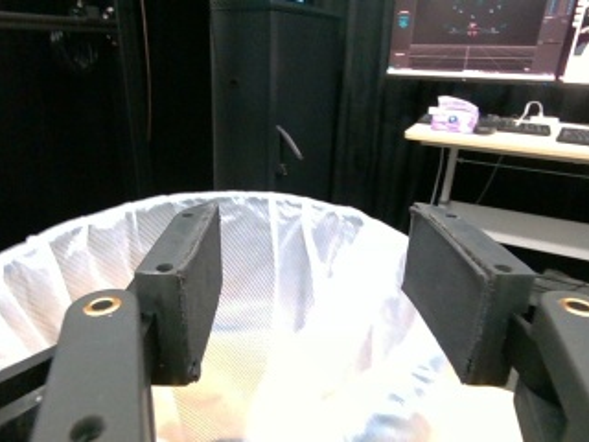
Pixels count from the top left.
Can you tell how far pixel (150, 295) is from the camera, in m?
About 0.072m.
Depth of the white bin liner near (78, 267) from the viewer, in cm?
About 24.9cm.
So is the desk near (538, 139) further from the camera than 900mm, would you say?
Yes.
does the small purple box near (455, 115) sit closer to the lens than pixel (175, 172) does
Yes.
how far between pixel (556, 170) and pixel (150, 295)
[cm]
About 197.6cm.
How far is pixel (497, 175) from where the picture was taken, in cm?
About 181.3cm.
